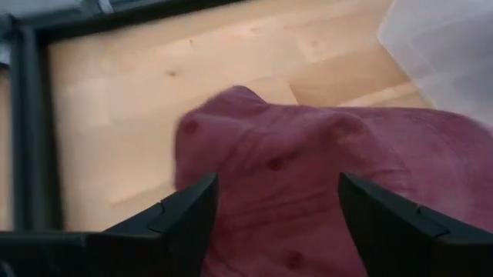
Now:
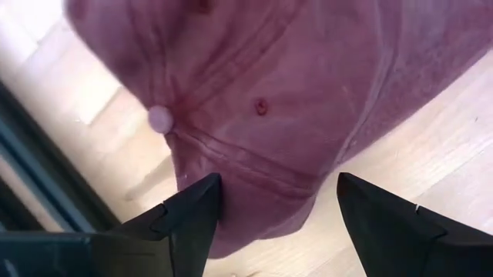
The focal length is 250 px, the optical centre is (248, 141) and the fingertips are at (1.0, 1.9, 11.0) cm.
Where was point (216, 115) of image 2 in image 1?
[241, 247]
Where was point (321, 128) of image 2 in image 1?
out of view
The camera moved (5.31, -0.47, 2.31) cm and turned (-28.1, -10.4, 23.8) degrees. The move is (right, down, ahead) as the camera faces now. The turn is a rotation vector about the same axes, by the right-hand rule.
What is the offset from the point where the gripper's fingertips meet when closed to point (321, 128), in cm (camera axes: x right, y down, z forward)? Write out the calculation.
In image 1: out of view, so can't triangulate
Depth ~ 11.0 cm
Right of the camera = (x - centre x) * depth / focal length = (321 - 248) * 11.0 / 250 = 3.2 cm
Down from the camera = (y - centre y) * depth / focal length = (128 - 141) * 11.0 / 250 = -0.6 cm
Offset = (right, down, depth) - fingertips = (3.2, -0.6, 11.0) - (1.0, 1.9, 11.0) = (2.2, -2.5, 0.0) cm
Between the fingers? no
